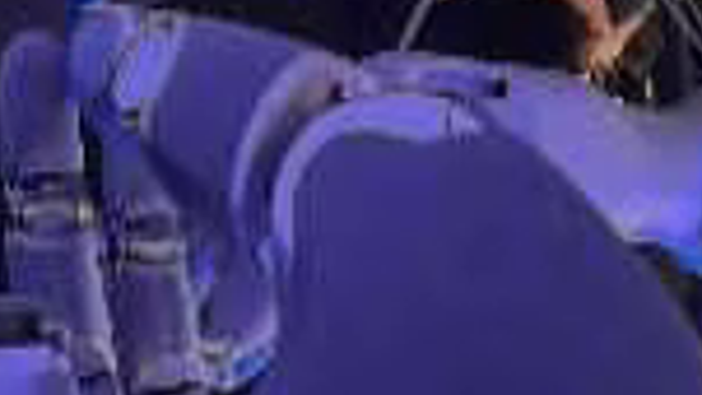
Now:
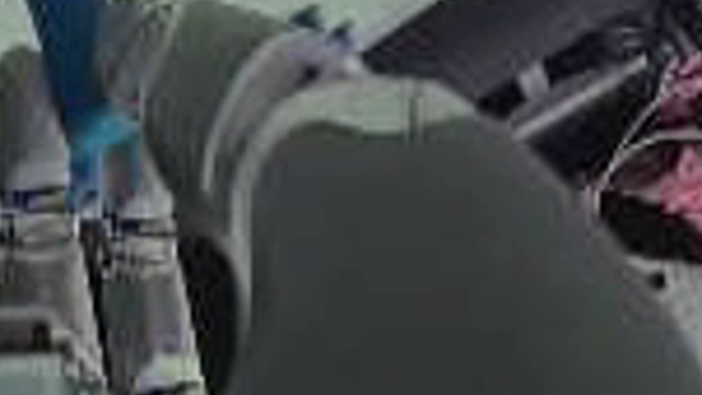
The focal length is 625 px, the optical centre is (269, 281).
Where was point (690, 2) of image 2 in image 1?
out of view
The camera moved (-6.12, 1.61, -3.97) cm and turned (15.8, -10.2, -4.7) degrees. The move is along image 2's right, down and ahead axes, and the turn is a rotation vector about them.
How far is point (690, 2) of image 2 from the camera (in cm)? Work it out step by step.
In image 1: out of view, so can't triangulate
Depth ≈ 58.5 cm
